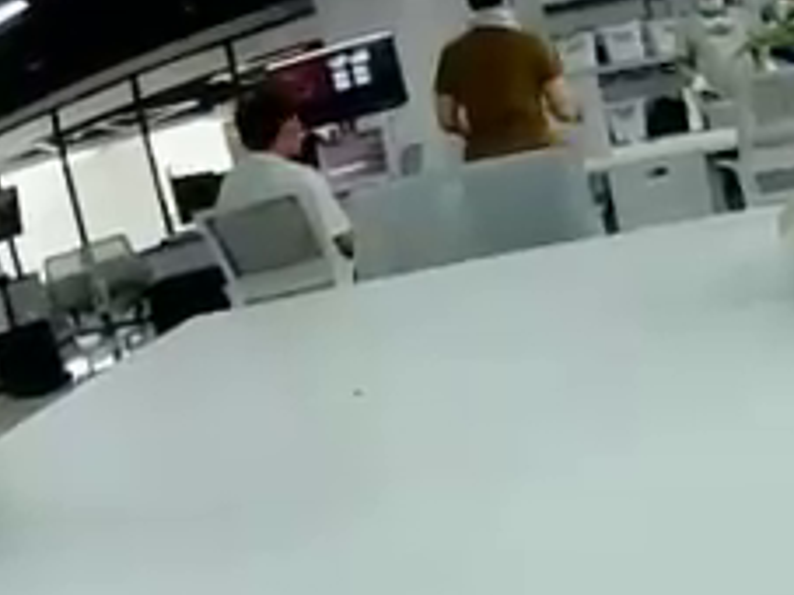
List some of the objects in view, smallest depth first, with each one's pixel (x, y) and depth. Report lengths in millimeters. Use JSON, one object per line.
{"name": "gray office chair", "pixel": [536, 197], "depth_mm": 1366}
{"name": "gray office chair", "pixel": [267, 250], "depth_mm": 2634}
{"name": "black computer monitor", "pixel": [348, 82], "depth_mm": 3512}
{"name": "gray office chair", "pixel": [68, 281], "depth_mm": 4954}
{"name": "gray office chair", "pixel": [120, 274], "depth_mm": 5032}

